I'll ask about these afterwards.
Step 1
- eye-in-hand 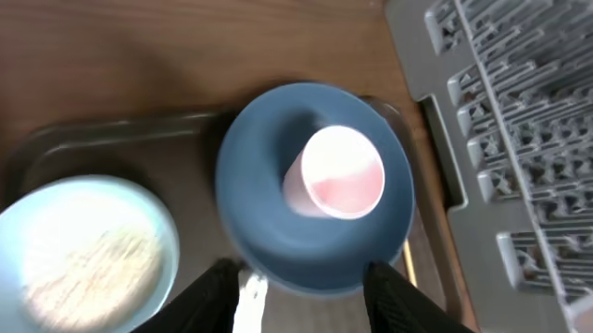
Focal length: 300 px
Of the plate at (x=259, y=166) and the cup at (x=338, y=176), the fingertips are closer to the cup.
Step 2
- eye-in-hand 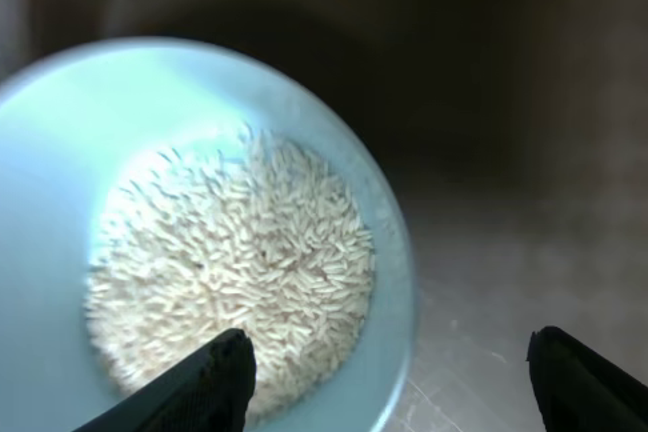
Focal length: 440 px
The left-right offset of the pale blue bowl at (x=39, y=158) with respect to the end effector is 9.2 cm to the left.
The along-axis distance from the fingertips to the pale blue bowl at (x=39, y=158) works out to 3.6 cm.
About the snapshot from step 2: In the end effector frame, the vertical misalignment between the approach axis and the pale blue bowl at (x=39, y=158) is 3.2 cm up.
